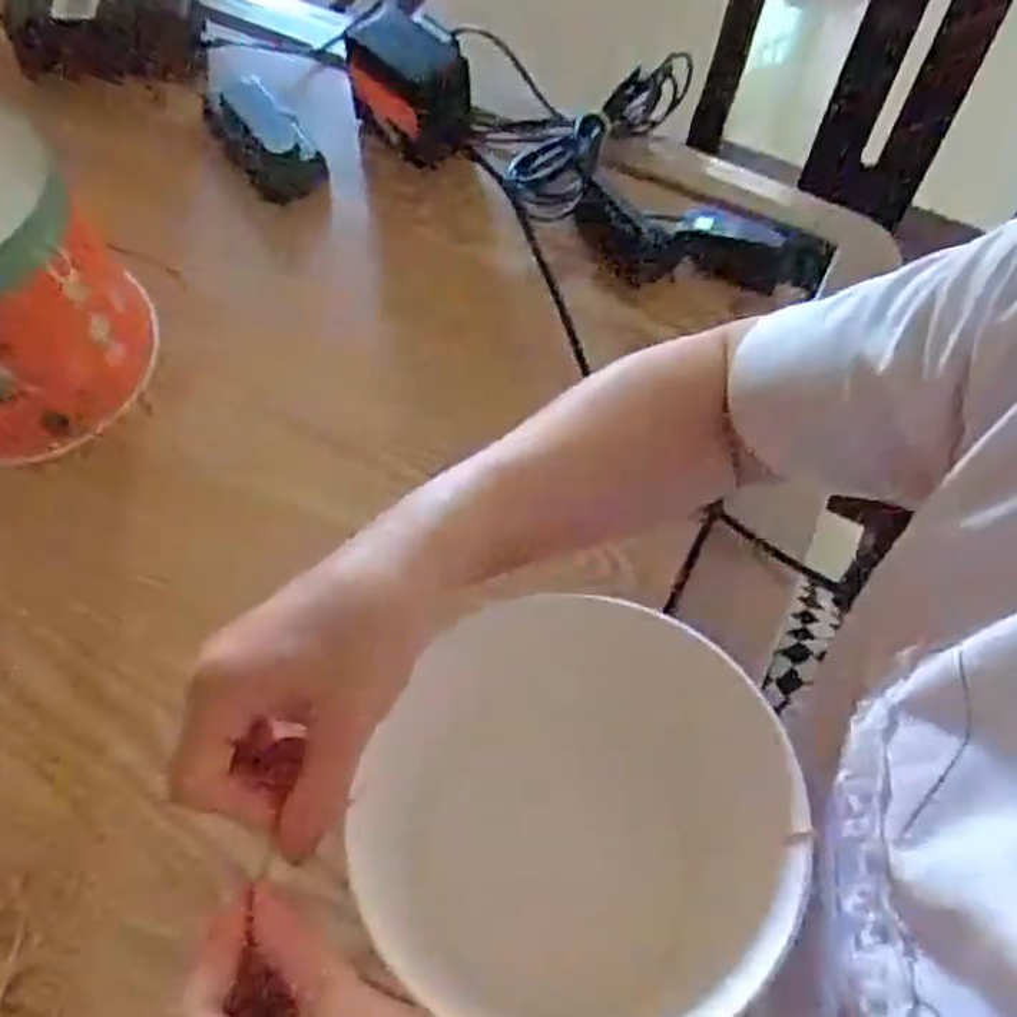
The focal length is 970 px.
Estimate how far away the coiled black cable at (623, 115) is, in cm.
68.1
